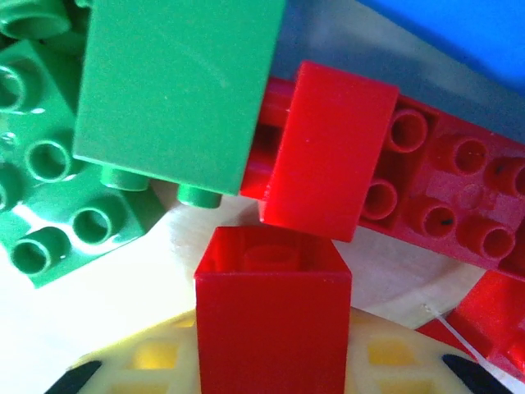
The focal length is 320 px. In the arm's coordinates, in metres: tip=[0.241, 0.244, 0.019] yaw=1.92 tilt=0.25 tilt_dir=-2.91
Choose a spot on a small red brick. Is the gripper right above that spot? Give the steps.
Small red brick: at (271, 312)
Where the gripper would land: (270, 322)
Gap right in the picture ≈ -0.001 m
Gap up in the picture ≈ 0.020 m
Picture right, in the arm's axes = (cos(yaw), sin(yaw)) = (cos(1.92), sin(1.92)) = (-0.342, 0.940)
Picture up, in the arm's axes = (-sin(yaw), cos(yaw)) = (-0.940, -0.342)
Move = gap right * picture right + gap up * picture up = -0.001 * (-0.342, 0.940) + 0.020 * (-0.940, -0.342) = (-0.018, -0.008) m
Target = tip + move = (0.241, 0.244) + (-0.018, -0.008) = (0.223, 0.236) m
Distance to move = sqrt((-0.018)^2 + (-0.008)^2) = 0.01970 m
Lined up (within 0.02 m)? 0.01970 < 0.02, so yes
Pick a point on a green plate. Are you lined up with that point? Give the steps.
Green plate: at (49, 213)
Where the gripper would land: (270, 322)
Gap right in the picture ≈ -0.050 m
Gap up in the picture ≈ 0.037 m
Picture right, in the arm's axes = (cos(yaw), sin(yaw)) = (cos(1.92), sin(1.92)) = (-0.342, 0.940)
Picture up, in the arm's axes = (-sin(yaw), cos(yaw)) = (-0.940, -0.342)
Move = gap right * picture right + gap up * picture up = -0.050 * (-0.342, 0.940) + 0.037 * (-0.940, -0.342) = (-0.018, -0.060) m
Target = tip + move = (0.241, 0.244) + (-0.018, -0.060) = (0.223, 0.184) m
Distance to move = sqrt((-0.018)^2 + (-0.060)^2) = 0.063 m
Lined up (within 0.02 m)? 0.063 >= 0.02, so no
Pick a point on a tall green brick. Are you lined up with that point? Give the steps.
Tall green brick: at (176, 90)
Where the gripper would land: (270, 322)
Gap right in the picture ≈ -0.017 m
Gap up in the picture ≈ 0.062 m
Picture right, in the arm's axes = (cos(yaw), sin(yaw)) = (cos(1.92), sin(1.92)) = (-0.342, 0.940)
Picture up, in the arm's axes = (-sin(yaw), cos(yaw)) = (-0.940, -0.342)
Move = gap right * picture right + gap up * picture up = -0.017 * (-0.342, 0.940) + 0.062 * (-0.940, -0.342) = (-0.052, -0.037) m
Target = tip + move = (0.241, 0.244) + (-0.052, -0.037) = (0.189, 0.207) m
Distance to move = sqrt((-0.052)^2 + (-0.037)^2) = 0.064 m
Lined up (within 0.02 m)? 0.064 >= 0.02, so no
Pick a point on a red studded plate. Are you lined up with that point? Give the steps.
Red studded plate: at (447, 205)
Where the gripper would land: (270, 322)
Gap right in the picture ≈ 0.040 m
Gap up in the picture ≈ 0.037 m
Picture right, in the arm's axes = (cos(yaw), sin(yaw)) = (cos(1.92), sin(1.92)) = (-0.342, 0.940)
Picture up, in the arm's axes = (-sin(yaw), cos(yaw)) = (-0.940, -0.342)
Move = gap right * picture right + gap up * picture up = 0.040 * (-0.342, 0.940) + 0.037 * (-0.940, -0.342) = (-0.048, 0.025) m
Target = tip + move = (0.241, 0.244) + (-0.048, 0.025) = (0.193, 0.269) m
Distance to move = sqrt((-0.048)^2 + 0.025^2) = 0.054 m
Lined up (within 0.02 m)? 0.054 >= 0.02, so no
